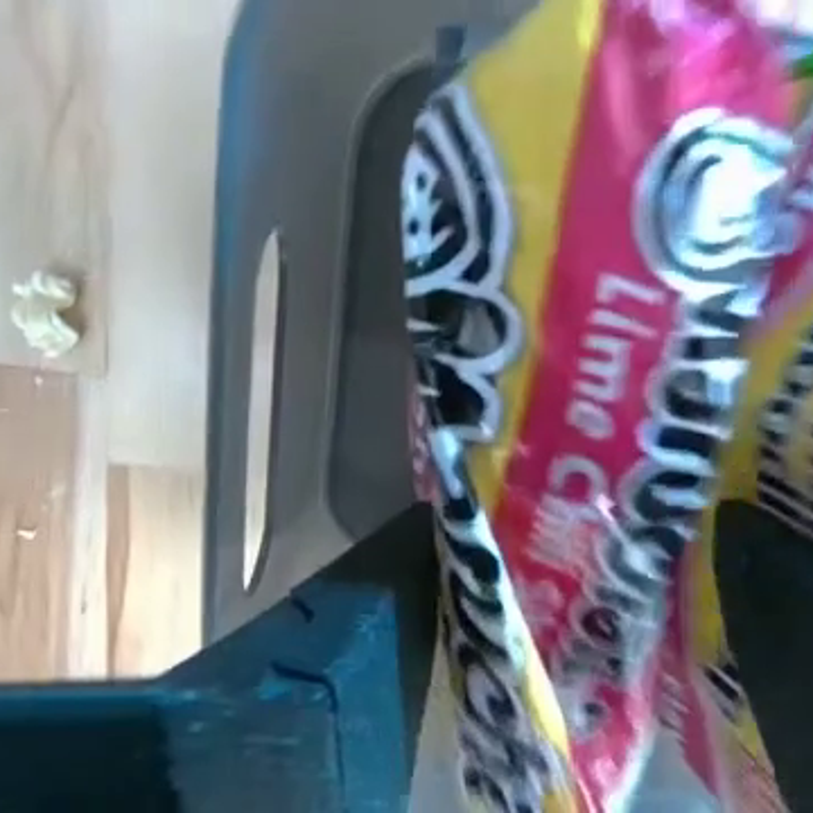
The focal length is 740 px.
Which way is the small crumb at pixel (48, 315) from the hand, and how far along each of the hand's axes? left 4.3 inches; up 0.8 inches; forward 2.2 inches
